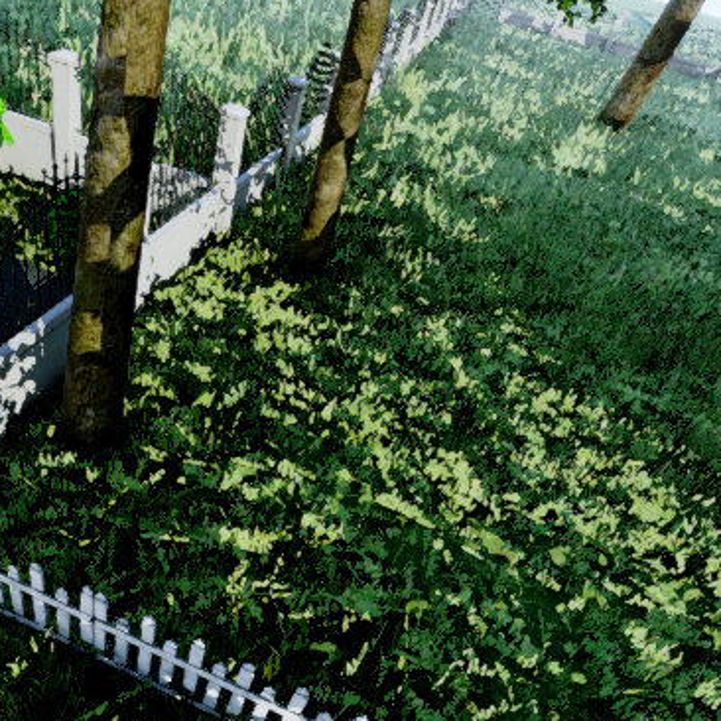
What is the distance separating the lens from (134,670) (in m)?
5.17

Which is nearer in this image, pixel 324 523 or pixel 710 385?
pixel 324 523

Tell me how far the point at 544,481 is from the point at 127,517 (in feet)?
17.7

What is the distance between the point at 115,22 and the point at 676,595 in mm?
8273

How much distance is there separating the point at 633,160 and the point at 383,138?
853cm

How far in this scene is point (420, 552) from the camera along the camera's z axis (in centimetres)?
763

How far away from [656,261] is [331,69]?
886 centimetres

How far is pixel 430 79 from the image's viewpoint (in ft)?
86.8

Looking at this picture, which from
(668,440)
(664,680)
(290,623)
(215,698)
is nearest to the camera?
(215,698)

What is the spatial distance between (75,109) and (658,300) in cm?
1218

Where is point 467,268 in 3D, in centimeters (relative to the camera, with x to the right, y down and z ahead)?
(205, -177, 1357)

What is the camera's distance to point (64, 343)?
25.5ft

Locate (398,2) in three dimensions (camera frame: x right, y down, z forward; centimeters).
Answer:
(176, -2004, 3922)

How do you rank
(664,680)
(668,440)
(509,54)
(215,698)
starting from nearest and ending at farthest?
(215,698)
(664,680)
(668,440)
(509,54)

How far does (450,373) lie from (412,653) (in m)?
5.01

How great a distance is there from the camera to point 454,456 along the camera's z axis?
344 inches

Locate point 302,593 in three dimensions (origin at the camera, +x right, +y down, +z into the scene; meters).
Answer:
(-0.63, 2.51, 6.50)

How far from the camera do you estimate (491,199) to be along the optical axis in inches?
670

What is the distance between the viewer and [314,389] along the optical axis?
29.6 ft

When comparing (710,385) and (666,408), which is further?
(710,385)

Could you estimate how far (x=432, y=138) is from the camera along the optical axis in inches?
767

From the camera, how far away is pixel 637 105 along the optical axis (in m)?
25.5

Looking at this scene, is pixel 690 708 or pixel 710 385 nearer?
pixel 690 708
